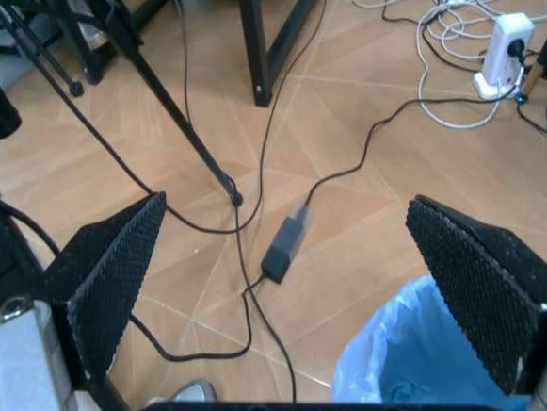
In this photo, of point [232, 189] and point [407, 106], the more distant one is point [407, 106].
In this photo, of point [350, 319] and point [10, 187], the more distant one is point [10, 187].
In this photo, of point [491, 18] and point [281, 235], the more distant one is point [491, 18].
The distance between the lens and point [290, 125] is 40.2 in.
